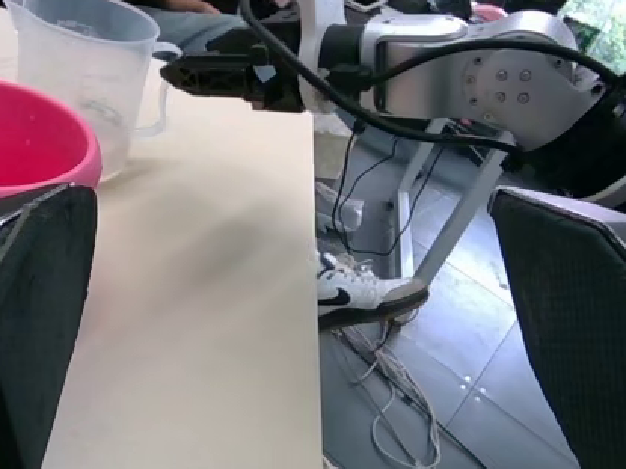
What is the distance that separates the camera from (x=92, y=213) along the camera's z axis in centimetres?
9.9

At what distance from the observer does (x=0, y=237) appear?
6.6 centimetres

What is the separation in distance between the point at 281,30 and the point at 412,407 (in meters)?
1.136

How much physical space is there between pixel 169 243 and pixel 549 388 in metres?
0.351

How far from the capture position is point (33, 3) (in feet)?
1.221

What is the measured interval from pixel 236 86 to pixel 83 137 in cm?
14.7

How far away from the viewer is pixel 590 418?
3.06 inches

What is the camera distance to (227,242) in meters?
0.434

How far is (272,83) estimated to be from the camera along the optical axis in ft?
1.292

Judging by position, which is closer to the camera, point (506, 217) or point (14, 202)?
point (14, 202)

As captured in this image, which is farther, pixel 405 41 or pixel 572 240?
pixel 405 41

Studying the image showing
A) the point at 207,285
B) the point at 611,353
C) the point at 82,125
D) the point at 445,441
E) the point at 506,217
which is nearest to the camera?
the point at 611,353

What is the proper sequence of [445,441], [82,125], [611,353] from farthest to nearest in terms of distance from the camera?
[445,441]
[82,125]
[611,353]

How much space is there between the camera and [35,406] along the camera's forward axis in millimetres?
69

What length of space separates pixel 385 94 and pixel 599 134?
12.4 cm

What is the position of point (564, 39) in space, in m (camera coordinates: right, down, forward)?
(0.141, -0.110, 0.347)

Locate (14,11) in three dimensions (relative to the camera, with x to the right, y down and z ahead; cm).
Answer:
(-18.0, -13.5, 34.1)

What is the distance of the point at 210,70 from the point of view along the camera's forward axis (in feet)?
1.306

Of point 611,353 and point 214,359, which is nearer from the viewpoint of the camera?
point 611,353

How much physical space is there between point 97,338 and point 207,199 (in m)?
0.178

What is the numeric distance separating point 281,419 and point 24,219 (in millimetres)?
269

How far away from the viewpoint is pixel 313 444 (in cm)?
31.3

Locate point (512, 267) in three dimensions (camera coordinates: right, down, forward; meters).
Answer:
(0.032, 0.005, 0.099)
